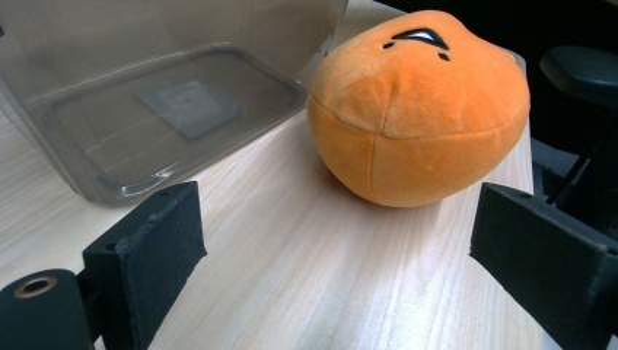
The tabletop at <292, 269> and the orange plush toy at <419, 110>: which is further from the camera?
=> The tabletop.
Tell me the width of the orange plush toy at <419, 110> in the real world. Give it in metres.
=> 0.120 metres.
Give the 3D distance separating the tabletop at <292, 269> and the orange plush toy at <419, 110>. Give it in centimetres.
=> 10.5 centimetres.
